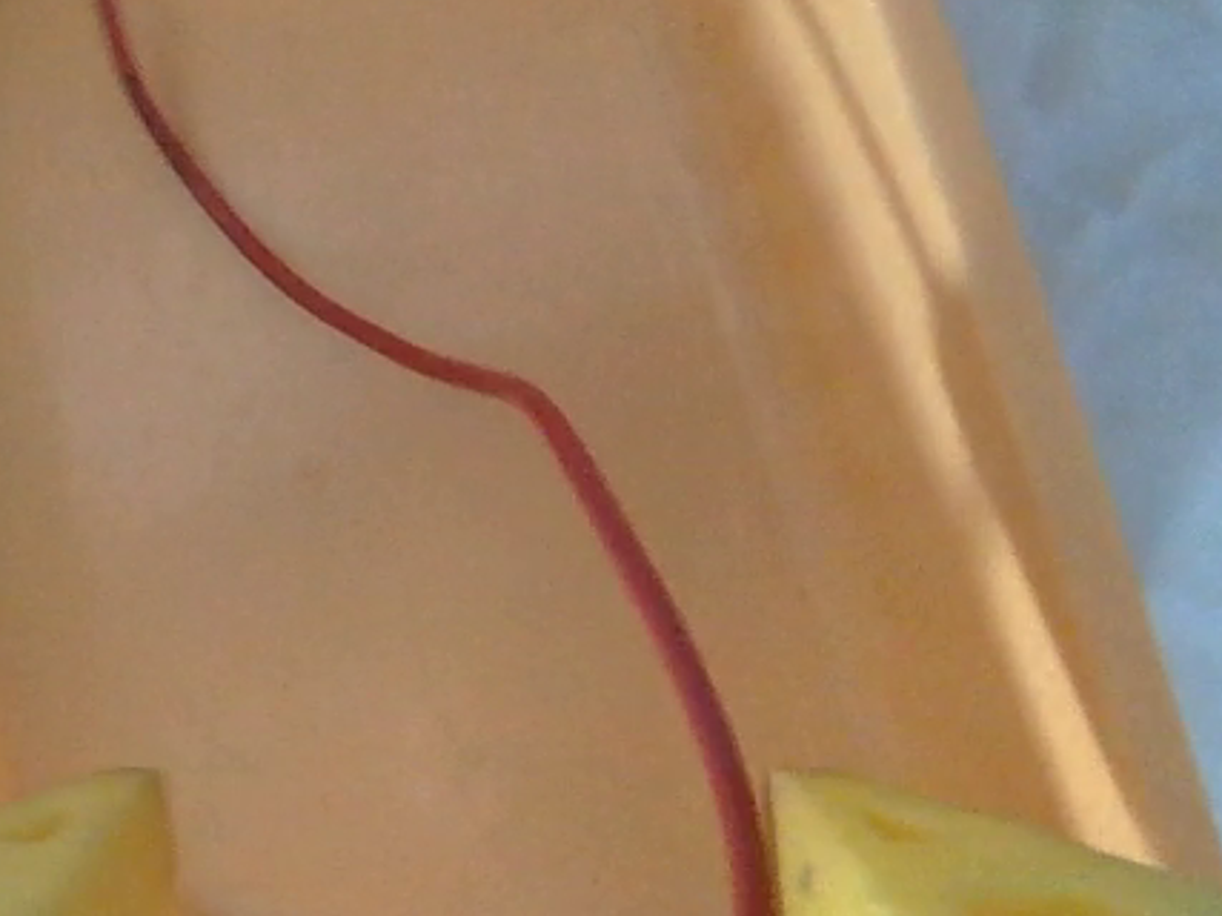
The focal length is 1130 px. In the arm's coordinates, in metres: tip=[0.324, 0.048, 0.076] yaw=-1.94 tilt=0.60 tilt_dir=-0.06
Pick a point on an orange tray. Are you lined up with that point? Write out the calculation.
Orange tray: at (402, 133)
Spot straight below the gripper: (554, 710)
Offset right in the picture: about -0.022 m
Offset up in the picture: about 0.084 m
Picture right, in the arm's axes = (cos(yaw), sin(yaw)) = (cos(-1.94), sin(-1.94)) = (-0.361, -0.933)
Picture up, in the arm's axes = (-sin(yaw), cos(yaw)) = (0.933, -0.361)
Move = offset right * picture right + offset up * picture up = -0.022 * (-0.361, -0.933) + 0.084 * (0.933, -0.361) = (0.086, -0.010) m
New position = tip + move = (0.324, 0.048) + (0.086, -0.010) = (0.410, 0.038) m
Distance to move = sqrt(0.086^2 + (-0.010)^2) = 0.087 m
Lined up (within 0.02 m)? 0.087 >= 0.02, so no
